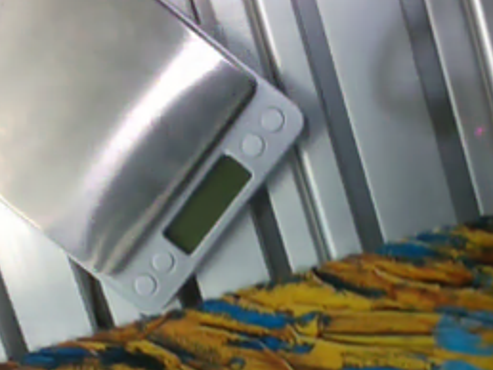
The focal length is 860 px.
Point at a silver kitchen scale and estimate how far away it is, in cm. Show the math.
Location: (98, 113)
Edge pixels: (27, 220), (184, 19)
Size in pixels = √((184 - 27)² + (220 - 19)²) = 255 px
Actual size ≈ 10.0 cm
Depth = focal length · actual size / size in pixels = 860 · 10.0 / 255 = 33.7 cm
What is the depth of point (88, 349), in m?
0.363
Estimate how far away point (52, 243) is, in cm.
36.0
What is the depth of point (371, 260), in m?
0.348
